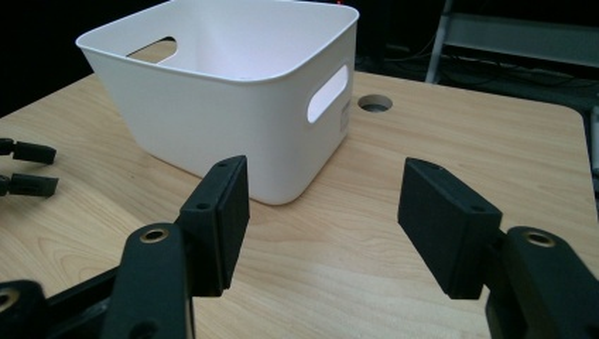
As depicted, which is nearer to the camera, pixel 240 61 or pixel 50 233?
pixel 50 233

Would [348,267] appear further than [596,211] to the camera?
No

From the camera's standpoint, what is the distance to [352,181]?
0.34 metres

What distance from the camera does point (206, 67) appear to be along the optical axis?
1.496 ft

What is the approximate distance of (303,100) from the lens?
24.2cm

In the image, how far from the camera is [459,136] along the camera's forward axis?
37.9cm

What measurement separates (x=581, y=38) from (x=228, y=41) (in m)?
1.58

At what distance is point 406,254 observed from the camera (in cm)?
26.6

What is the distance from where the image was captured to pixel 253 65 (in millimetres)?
426

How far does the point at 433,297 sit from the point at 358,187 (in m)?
0.13

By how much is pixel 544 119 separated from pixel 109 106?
2.092 ft

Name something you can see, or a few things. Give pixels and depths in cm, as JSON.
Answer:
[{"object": "white bin", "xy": [233, 91], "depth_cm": 22.1}]

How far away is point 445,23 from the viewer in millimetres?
1429

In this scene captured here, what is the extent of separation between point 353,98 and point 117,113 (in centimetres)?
36.9

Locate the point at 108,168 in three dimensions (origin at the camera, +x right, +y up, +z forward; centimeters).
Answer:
(-24.2, 0.1, 38.6)

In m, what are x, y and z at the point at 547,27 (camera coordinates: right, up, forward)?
(1.060, 0.605, 1.301)

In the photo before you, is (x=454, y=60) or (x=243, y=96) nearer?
(x=243, y=96)

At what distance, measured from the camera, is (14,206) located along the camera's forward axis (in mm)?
351
